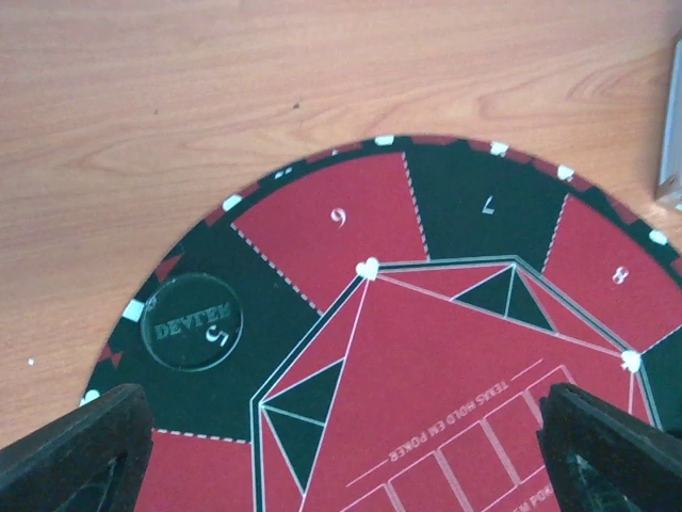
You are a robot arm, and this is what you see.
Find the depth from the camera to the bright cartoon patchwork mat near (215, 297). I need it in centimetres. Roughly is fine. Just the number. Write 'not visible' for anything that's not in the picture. not visible
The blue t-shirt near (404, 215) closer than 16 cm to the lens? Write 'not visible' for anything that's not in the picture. not visible
